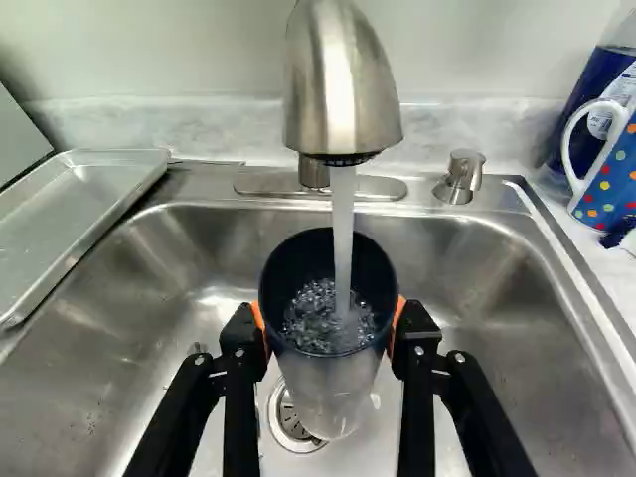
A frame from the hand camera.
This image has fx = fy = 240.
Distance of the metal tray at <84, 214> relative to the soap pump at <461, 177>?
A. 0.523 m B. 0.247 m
A.
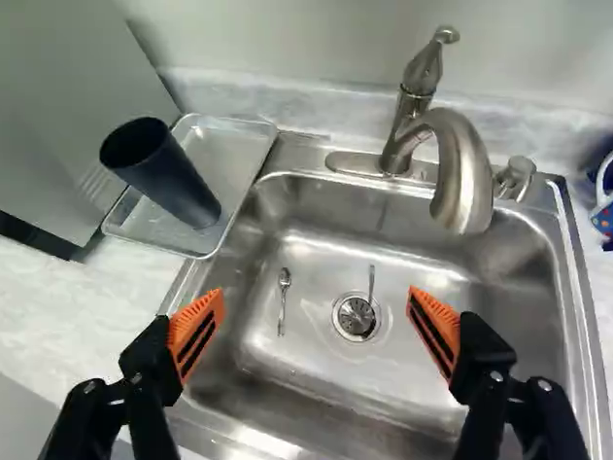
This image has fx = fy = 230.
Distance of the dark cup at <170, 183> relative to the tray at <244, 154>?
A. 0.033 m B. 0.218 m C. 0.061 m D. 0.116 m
B.
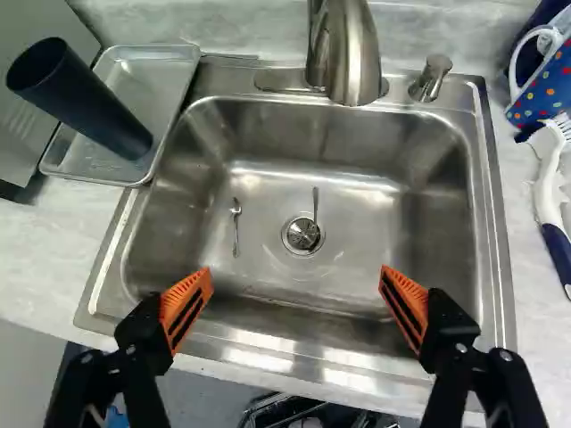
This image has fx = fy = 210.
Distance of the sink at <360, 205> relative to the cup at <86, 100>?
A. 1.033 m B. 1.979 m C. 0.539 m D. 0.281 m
C.
